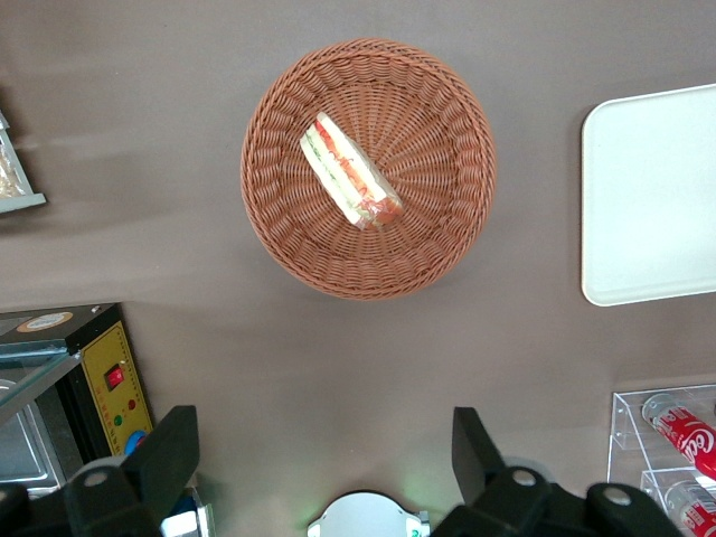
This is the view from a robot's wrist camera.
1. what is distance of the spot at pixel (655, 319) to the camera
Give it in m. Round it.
0.61 m
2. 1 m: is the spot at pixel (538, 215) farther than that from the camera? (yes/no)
No
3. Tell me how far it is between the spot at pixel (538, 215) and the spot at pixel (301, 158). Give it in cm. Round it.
31 cm
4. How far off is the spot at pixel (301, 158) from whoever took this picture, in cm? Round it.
53 cm
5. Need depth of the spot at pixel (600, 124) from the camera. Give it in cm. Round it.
53 cm
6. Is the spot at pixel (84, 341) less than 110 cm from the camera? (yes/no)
Yes
